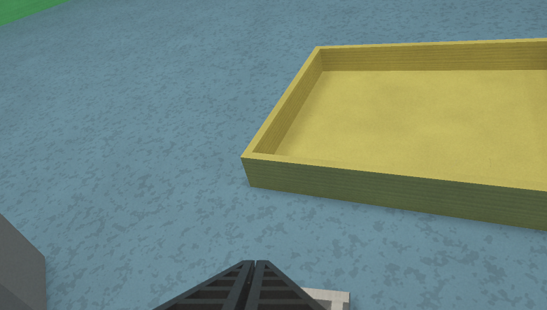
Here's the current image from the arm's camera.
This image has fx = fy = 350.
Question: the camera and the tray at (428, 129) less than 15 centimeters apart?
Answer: no

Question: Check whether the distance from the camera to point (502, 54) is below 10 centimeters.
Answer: no

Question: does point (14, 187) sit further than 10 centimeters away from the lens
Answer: yes

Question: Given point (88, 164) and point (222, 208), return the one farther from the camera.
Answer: point (88, 164)

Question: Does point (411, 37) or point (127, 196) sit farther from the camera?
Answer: point (411, 37)

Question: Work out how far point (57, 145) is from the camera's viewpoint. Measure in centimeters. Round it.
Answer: about 30 centimeters

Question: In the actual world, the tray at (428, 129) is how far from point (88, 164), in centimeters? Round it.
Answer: about 24 centimeters

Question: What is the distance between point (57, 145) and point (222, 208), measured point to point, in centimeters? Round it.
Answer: about 19 centimeters

